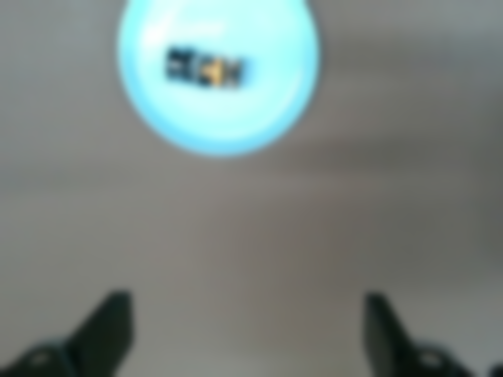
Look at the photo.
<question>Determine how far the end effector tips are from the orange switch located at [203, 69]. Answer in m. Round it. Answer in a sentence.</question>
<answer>The gap is 0.24 meters.</answer>
